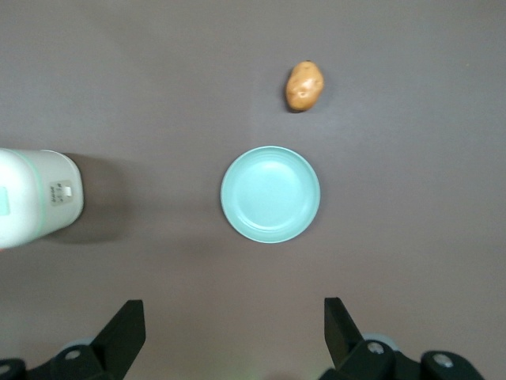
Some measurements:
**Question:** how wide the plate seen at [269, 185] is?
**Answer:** Roughly 7.9 in.

